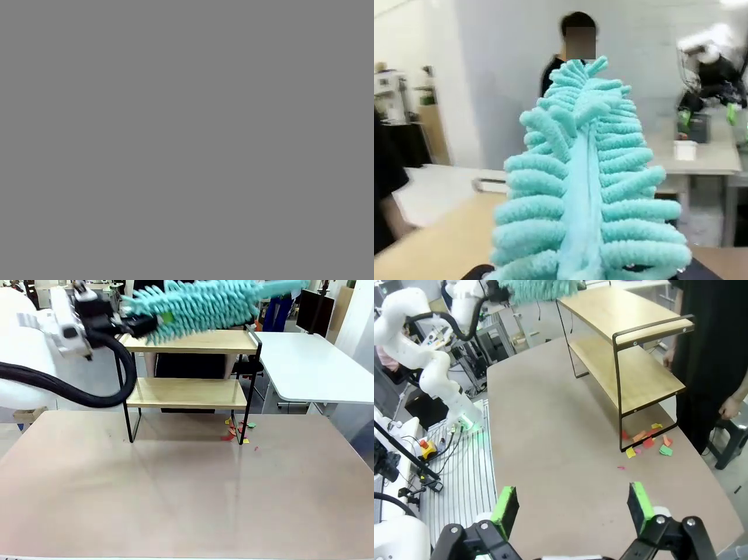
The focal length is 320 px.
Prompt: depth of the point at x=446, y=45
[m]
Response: 1.74 metres

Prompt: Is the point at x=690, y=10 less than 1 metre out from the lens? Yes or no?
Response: No

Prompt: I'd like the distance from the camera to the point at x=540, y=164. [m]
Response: 0.11 metres

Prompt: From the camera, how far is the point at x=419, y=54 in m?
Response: 3.34 metres

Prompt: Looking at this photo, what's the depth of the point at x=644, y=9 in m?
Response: 3.00 metres

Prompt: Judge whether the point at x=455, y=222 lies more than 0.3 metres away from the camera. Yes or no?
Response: Yes

